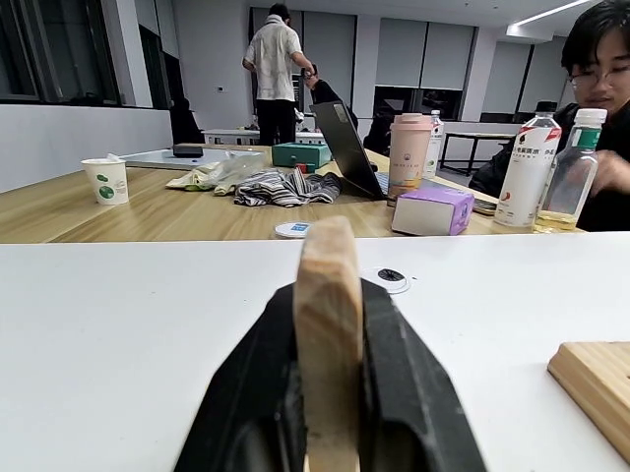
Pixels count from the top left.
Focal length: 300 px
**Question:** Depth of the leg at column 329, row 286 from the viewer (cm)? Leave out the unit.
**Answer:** 5.8

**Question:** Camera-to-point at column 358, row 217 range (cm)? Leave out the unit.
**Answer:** 47.1

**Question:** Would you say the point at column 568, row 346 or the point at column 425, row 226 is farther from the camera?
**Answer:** point at column 425, row 226

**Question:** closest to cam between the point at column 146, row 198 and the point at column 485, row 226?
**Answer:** point at column 485, row 226

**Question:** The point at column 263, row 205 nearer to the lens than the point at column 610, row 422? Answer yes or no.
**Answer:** No.

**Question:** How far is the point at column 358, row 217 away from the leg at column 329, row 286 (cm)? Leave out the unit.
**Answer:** 42.2

